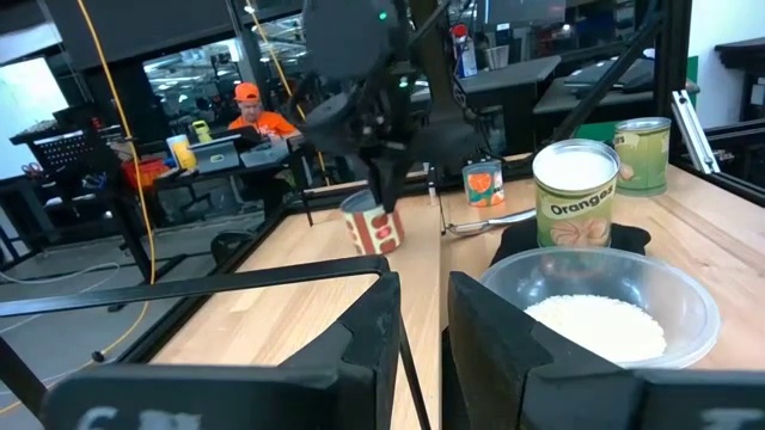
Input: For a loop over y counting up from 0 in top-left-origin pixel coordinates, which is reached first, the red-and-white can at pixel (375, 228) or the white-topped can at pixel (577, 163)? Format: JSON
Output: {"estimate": "the white-topped can"}
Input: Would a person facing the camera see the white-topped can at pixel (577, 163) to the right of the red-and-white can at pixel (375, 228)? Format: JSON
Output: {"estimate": "no"}
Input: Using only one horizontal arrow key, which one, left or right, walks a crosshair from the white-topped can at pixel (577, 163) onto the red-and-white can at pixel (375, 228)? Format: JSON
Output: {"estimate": "left"}
